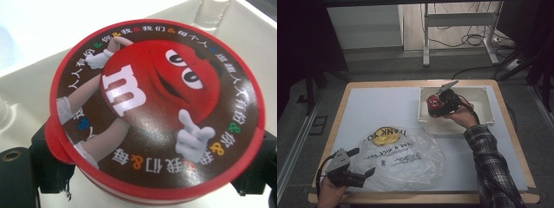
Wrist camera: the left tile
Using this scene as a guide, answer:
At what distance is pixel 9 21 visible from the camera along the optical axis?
229 mm

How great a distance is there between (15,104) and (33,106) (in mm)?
12

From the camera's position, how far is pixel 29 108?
124 mm

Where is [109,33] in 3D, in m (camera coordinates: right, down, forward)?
(-0.010, -0.023, 0.062)

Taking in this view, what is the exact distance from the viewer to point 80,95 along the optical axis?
0.160 feet

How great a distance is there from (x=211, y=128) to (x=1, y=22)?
0.940ft

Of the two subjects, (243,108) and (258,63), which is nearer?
(243,108)

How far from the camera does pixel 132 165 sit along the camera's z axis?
0.041 meters

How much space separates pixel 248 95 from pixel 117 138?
0.037 meters

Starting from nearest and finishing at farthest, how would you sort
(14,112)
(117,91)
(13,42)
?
1. (117,91)
2. (14,112)
3. (13,42)

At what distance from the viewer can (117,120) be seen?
1.76 inches

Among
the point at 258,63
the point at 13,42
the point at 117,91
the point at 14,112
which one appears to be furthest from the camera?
the point at 13,42

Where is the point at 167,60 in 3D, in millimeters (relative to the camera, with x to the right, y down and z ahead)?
(8, -13, 55)

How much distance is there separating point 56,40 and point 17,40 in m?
0.047

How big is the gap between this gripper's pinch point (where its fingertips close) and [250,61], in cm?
9.9

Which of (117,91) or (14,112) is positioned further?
(14,112)

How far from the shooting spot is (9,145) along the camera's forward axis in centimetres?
11.2

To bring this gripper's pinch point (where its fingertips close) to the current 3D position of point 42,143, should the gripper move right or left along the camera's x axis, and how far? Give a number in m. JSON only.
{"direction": "left", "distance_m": 0.031}

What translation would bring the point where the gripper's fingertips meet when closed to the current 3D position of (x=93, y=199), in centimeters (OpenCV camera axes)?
(-3.6, 6.7, 2.9)

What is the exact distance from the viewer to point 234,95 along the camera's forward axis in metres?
0.051

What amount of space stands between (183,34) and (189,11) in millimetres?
100

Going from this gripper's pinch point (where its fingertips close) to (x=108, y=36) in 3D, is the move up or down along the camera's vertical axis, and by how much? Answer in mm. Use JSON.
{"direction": "up", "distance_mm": 28}

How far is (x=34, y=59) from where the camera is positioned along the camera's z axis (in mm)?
102

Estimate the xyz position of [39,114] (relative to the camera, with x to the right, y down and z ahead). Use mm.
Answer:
(-74, 8, 135)

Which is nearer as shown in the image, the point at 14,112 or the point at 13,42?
the point at 14,112

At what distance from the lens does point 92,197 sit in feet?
0.468

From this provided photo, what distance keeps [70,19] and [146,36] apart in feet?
0.705
